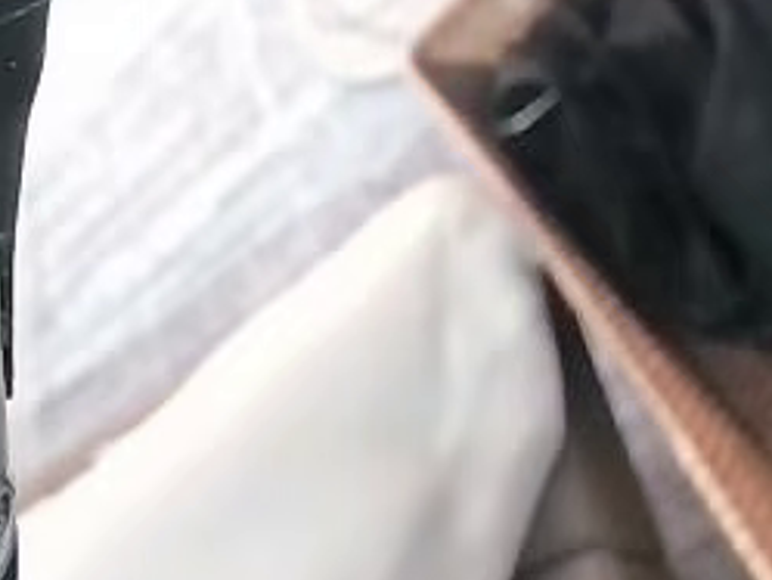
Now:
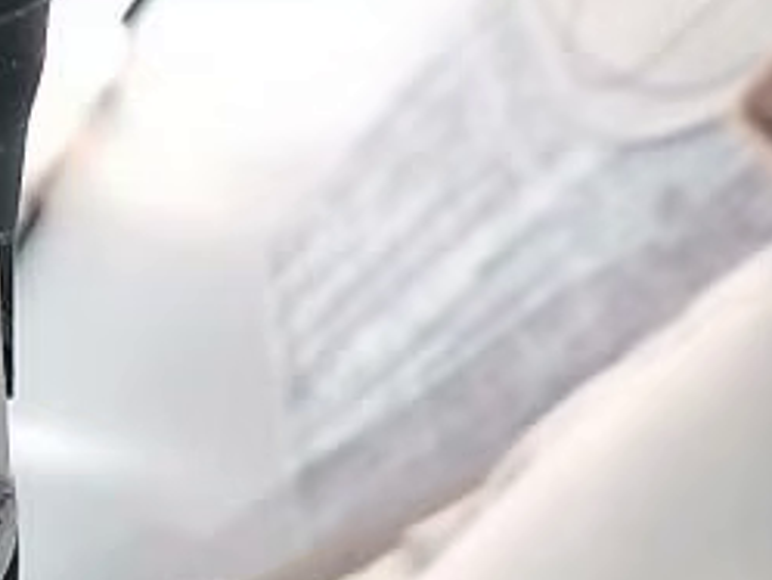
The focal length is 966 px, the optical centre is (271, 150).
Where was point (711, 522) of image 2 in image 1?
[329, 429]
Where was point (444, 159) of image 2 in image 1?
[195, 94]
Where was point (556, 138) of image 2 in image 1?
[293, 76]
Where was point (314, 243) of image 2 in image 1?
[70, 173]
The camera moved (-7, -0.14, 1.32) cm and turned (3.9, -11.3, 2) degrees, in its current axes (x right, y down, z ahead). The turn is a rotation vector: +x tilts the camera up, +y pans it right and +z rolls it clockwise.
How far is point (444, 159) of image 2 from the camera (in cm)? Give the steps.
In image 1: (195, 94)
Lens distortion: small
Corrected for the turn = (195, 94) rotated by (-3.9, 11.3, -2) degrees = (385, 159)
Parallax in x = 385 - 444 = -59 px
Pixels from centre = 385 - 271 = 114 px
Depth = (focal length * move right - pixels from centre * move ahead) / parallax = (966 * (-7) - 114 * 1.32) / (-59) = (-6762 - 150.48) / (-59) = -6912.48 / (-59) = 117.2 cm
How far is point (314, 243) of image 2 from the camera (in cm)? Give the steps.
In image 1: (70, 173)
Lens distortion: small
Corrected for the turn = (70, 173) rotated by (-3.9, 11.3, -2) degrees = (265, 242)
Parallax in x = 265 - 314 = -49 px
Pixels from centre = 265 - 271 = -6 px
Depth = (focal length * move right - pixels from centre * move ahead) / parallax = (966 * (-7) - (-6) * 1.32) / (-49) = (-6762 - (-7.92)) / (-49) = -6754.08 / (-49) = 137.8 cm
